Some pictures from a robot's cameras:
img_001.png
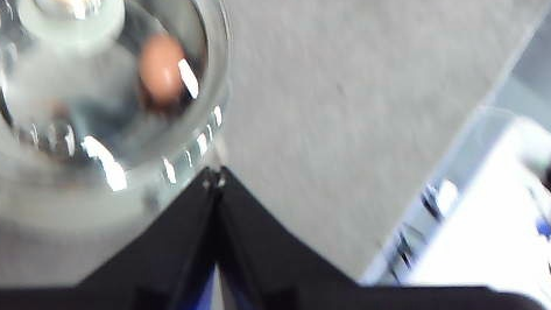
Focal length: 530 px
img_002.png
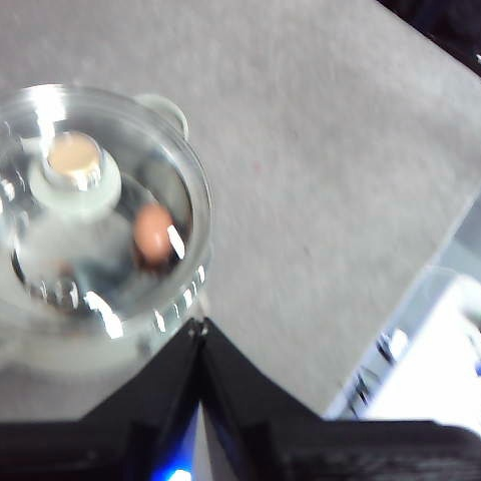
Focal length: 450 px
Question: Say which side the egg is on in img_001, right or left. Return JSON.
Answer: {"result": "left"}

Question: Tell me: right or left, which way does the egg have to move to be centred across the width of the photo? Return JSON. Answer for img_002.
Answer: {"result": "right"}

